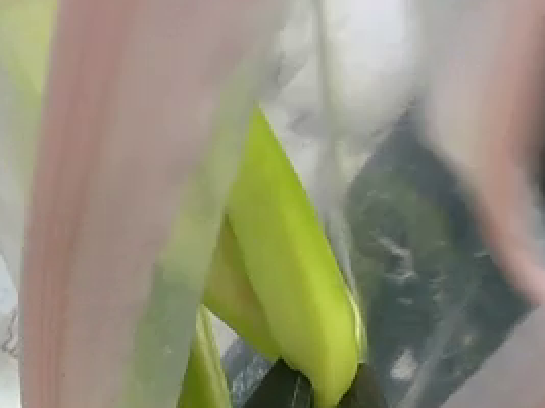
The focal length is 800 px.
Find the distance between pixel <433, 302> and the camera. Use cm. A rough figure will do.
around 41 cm

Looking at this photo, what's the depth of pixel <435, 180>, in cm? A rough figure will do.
around 42 cm

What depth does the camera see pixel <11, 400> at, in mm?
around 293 mm

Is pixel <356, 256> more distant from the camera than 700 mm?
no

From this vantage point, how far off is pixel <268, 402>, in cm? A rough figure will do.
around 11 cm

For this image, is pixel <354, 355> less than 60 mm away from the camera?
no

